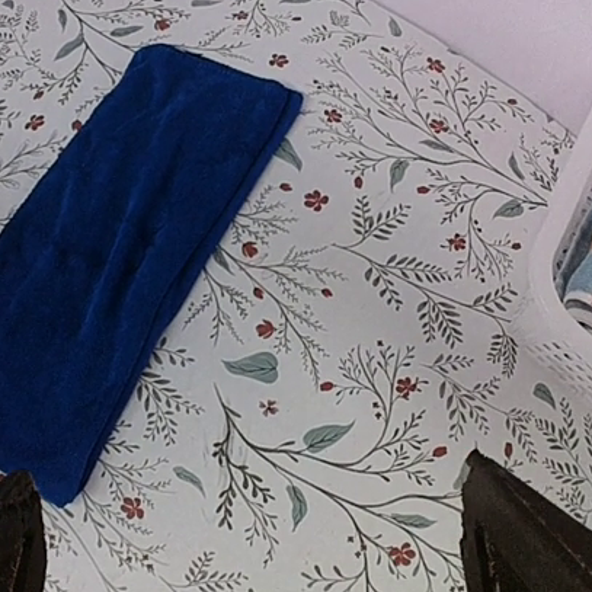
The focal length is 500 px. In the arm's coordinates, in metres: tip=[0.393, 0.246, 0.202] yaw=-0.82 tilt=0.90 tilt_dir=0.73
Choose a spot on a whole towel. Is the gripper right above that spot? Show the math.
Whole towel: at (29, 365)
Where the gripper would land: (243, 481)
Offset right in the image ≈ -0.133 m
Offset up in the image ≈ 0.065 m
Image right, in the arm's axes = (cos(yaw), sin(yaw)) = (cos(-0.82), sin(-0.82)) = (0.682, -0.731)
Image up, in the arm's axes = (-sin(yaw), cos(yaw)) = (0.731, 0.682)
Move = offset right · image right + offset up · image up = -0.133 · (0.682, -0.731) + 0.065 · (0.731, 0.682) = (-0.043, 0.142) m
New position = tip + move = (0.393, 0.246) + (-0.043, 0.142) = (0.350, 0.388) m
Distance to move = √((-0.043)² + 0.142²) = 0.148 m
Lined up (within 0.02 m)? 0.148 ≥ 0.02, so no
